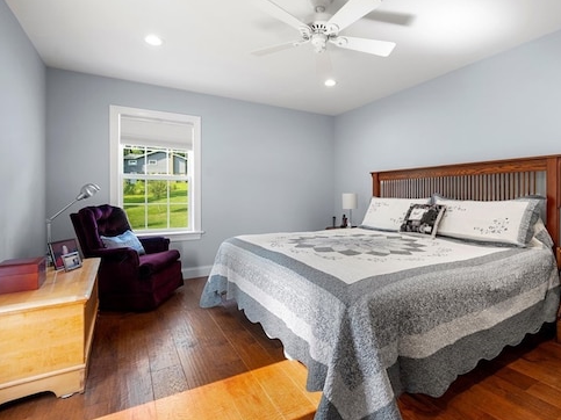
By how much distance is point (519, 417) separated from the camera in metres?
1.44

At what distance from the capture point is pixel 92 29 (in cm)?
262

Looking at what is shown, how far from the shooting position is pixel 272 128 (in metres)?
4.61

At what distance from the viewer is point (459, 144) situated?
315cm

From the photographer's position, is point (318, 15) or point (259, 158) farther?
point (259, 158)

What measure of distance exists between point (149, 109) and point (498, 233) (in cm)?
398

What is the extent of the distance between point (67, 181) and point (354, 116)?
12.7 ft

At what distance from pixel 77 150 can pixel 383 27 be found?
345 cm

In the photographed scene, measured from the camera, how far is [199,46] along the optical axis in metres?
2.84

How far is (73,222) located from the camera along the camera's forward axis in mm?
2999

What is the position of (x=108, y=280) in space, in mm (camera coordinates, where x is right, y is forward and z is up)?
(-1560, 2998, -636)

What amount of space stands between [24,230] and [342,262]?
2.72m

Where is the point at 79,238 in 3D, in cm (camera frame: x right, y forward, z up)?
(-183, 301, -25)

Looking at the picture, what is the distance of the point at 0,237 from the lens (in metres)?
2.27

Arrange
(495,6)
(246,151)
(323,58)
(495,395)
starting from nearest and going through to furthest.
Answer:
(495,395) < (495,6) < (323,58) < (246,151)

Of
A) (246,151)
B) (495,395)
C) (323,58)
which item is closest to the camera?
(495,395)

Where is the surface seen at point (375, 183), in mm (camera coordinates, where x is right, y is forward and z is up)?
(1349, 4135, 373)

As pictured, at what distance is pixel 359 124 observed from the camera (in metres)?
4.60

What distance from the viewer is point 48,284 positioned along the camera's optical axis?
2.02 m

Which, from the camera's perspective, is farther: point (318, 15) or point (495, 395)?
point (318, 15)

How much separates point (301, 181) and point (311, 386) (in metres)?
3.71

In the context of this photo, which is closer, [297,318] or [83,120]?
[297,318]

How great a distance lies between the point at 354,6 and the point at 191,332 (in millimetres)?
2601
